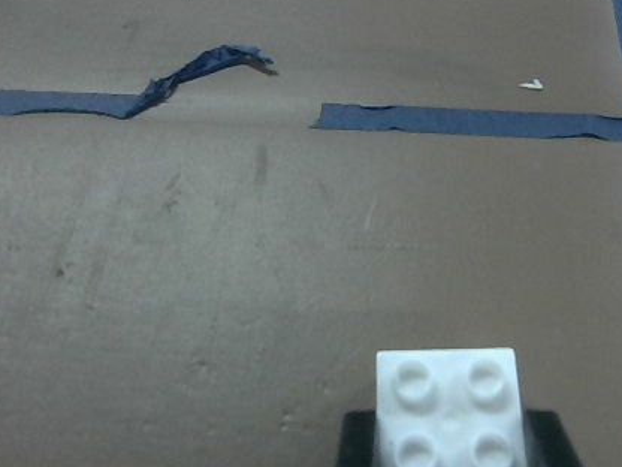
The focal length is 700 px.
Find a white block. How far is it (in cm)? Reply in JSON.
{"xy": [450, 445], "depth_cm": 14.9}
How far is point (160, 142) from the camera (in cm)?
21.3
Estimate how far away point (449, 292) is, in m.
0.190
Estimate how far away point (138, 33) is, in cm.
23.6
